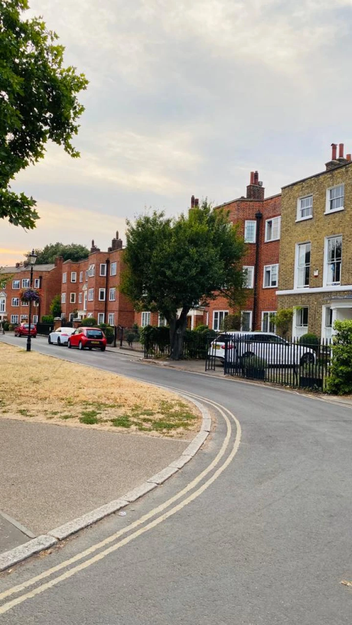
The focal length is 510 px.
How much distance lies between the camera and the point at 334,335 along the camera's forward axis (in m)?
16.2

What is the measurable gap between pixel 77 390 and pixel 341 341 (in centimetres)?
811

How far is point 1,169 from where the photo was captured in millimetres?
9477

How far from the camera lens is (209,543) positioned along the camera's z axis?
4.65 meters

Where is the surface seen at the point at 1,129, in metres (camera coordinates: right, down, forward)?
(-3.26, -3.42, 9.58)

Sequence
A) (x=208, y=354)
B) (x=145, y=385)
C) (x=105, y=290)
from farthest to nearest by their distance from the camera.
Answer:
(x=105, y=290), (x=208, y=354), (x=145, y=385)

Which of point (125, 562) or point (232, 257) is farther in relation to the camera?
point (232, 257)

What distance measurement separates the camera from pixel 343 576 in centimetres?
407

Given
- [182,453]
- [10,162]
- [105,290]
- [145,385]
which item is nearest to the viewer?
[182,453]

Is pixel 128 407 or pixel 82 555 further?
pixel 128 407

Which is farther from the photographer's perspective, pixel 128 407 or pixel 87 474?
pixel 128 407

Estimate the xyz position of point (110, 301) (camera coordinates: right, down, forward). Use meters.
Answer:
(-7.21, -1.27, 56.62)

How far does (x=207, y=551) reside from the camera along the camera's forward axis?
4.49 m

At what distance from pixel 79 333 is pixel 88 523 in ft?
111

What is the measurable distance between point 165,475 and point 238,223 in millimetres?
25052

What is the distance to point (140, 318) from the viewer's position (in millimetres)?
52781

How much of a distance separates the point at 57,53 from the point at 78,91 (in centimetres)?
86

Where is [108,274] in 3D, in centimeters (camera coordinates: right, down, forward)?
(-758, -433, 5784)

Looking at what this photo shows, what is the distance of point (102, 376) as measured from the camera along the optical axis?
18.4 m

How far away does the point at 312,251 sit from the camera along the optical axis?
2770 cm

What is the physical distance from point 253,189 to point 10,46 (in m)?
28.0

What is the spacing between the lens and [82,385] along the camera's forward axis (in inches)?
612

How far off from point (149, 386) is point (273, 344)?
6582mm
